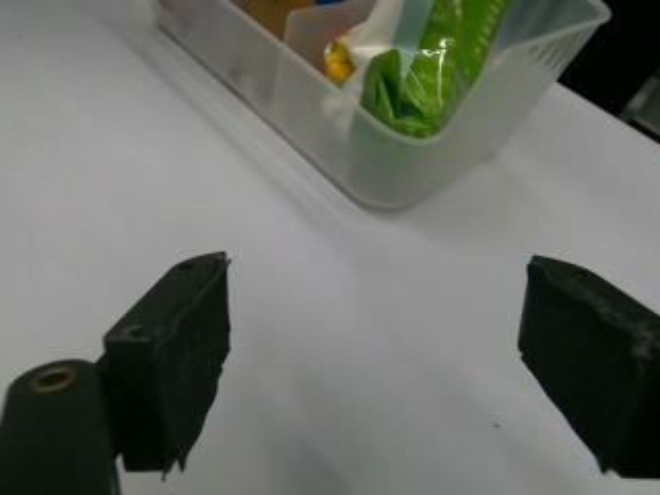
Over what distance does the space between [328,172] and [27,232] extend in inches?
5.16

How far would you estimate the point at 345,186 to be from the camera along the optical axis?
220mm

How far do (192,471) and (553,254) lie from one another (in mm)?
199

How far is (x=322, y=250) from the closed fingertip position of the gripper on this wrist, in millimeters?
89

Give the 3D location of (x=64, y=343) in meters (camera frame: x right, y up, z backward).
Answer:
(-0.089, -0.032, -0.150)

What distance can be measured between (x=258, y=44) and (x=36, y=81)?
0.387 ft

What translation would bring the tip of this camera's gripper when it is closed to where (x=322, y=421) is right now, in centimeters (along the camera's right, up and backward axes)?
(-1.2, -5.3, -4.0)

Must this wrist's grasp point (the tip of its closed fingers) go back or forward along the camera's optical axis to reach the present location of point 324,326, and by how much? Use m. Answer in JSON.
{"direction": "forward", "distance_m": 0.064}

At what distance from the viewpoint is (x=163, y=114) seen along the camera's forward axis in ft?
0.767

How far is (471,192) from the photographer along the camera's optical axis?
25.2 cm

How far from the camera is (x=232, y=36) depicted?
0.746 feet

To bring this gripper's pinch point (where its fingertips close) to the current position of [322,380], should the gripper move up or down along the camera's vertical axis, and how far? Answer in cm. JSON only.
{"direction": "down", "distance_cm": 4.2}

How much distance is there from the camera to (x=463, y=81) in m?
0.183

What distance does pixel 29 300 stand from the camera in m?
0.157

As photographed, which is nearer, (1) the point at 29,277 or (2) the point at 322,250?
(1) the point at 29,277

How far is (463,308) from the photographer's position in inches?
7.80

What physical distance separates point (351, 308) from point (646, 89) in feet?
5.161

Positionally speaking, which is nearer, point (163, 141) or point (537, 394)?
point (537, 394)

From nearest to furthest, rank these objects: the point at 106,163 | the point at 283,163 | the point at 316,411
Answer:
the point at 316,411
the point at 106,163
the point at 283,163

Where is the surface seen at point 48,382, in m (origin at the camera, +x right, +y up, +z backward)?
(-0.041, -0.019, -0.064)

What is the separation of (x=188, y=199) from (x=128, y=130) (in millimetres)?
54

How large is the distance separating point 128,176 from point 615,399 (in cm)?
19.8

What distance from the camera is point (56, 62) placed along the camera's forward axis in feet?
0.791

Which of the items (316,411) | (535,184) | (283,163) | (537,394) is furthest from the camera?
(535,184)

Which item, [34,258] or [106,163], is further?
[106,163]

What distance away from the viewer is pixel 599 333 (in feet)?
0.239

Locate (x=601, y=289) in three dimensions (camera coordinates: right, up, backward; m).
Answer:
(0.048, -0.008, -0.079)
